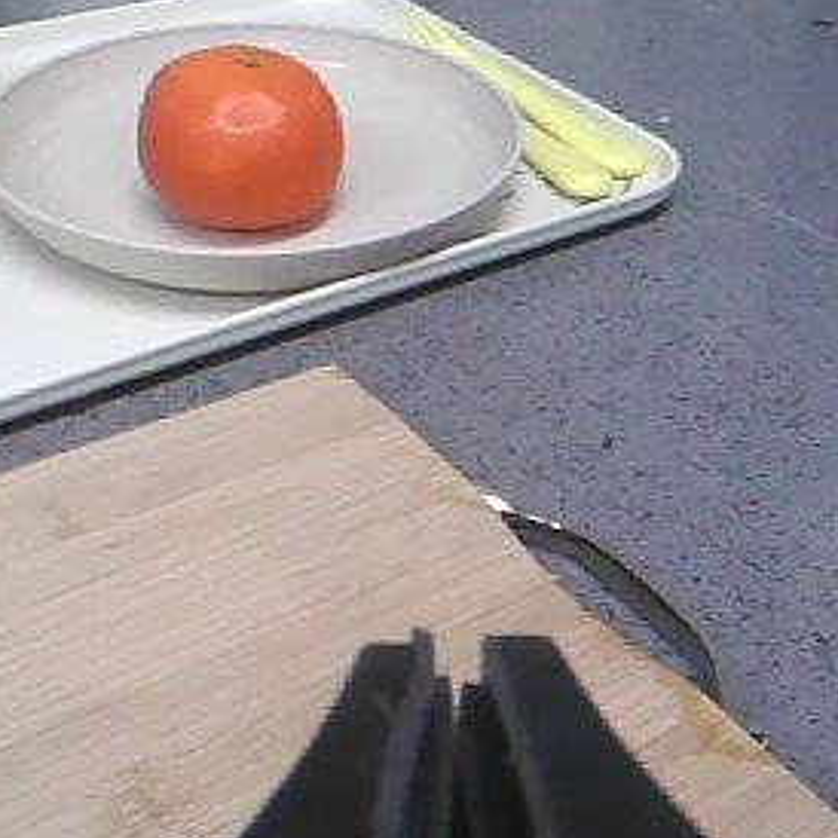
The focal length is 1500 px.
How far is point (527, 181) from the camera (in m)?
0.58
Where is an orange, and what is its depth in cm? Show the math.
Location: (240, 120)
Edges: (139, 137), (341, 137)
Apparent size = 341 − 139 = 202 px
Actual size ≈ 6.8 cm
Depth = focal length × actual size ÷ apparent size = 1500 × 6.8 ÷ 202 = 50.5 cm
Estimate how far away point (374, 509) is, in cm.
39.1
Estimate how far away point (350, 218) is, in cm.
54.7
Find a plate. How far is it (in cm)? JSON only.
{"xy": [429, 129], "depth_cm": 61.0}
